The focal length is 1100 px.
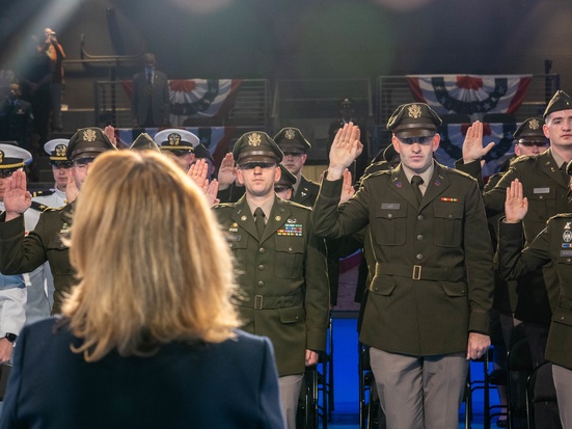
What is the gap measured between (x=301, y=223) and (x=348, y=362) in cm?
572

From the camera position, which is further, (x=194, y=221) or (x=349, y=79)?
(x=349, y=79)

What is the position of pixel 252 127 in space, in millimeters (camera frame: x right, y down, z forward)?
(-472, -1230, 15668)

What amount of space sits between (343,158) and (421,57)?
47.2 feet

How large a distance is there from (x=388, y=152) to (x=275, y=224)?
1.96 meters

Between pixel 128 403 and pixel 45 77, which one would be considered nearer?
pixel 128 403

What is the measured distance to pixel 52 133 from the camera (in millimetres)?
16719

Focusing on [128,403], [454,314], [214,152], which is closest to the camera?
[128,403]

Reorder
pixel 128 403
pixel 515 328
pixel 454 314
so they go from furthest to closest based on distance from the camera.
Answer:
1. pixel 515 328
2. pixel 454 314
3. pixel 128 403

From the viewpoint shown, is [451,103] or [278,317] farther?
[451,103]

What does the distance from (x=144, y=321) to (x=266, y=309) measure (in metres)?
3.78

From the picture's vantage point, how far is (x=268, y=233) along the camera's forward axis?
5710 mm

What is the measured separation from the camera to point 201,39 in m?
19.7

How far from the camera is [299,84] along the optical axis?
18.8 m

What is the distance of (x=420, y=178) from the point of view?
573 centimetres

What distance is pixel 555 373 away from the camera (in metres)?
5.65

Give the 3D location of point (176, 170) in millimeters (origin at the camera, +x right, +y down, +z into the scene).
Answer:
(-199, -80, 2013)

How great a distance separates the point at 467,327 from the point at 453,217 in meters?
0.56

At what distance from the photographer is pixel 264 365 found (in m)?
2.01

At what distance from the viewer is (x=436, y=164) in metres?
5.79

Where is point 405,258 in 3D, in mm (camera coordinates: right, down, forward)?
(608, 223, 5670)

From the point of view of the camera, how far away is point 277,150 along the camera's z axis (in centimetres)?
573

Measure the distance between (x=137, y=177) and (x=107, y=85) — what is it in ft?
55.1
